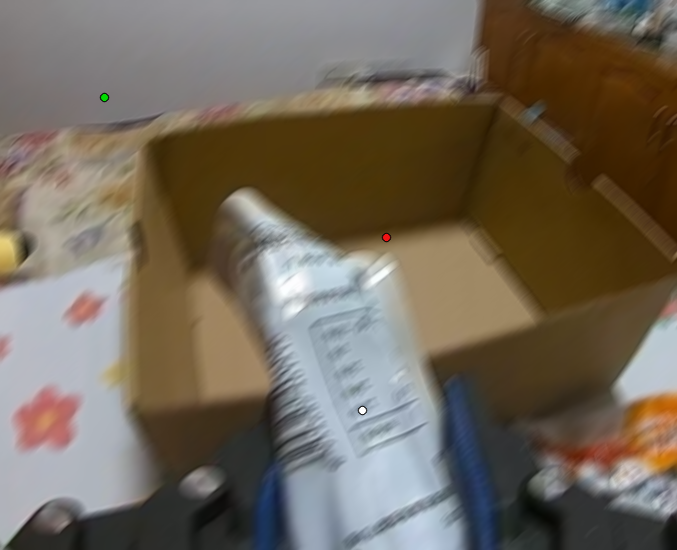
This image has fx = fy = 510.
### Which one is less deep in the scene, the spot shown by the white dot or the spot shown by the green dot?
The spot shown by the white dot.

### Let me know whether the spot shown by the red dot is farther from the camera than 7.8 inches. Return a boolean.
True

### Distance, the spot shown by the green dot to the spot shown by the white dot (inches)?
About 84.6 inches.

